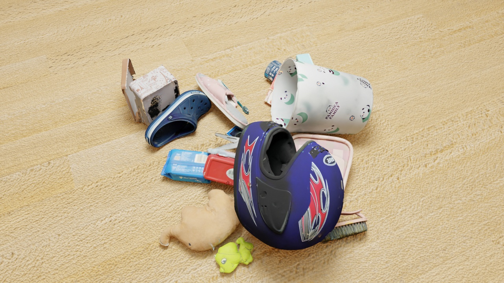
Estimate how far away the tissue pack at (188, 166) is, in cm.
107.6
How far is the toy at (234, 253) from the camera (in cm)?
94.0
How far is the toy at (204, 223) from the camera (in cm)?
96.2
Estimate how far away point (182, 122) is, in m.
1.093
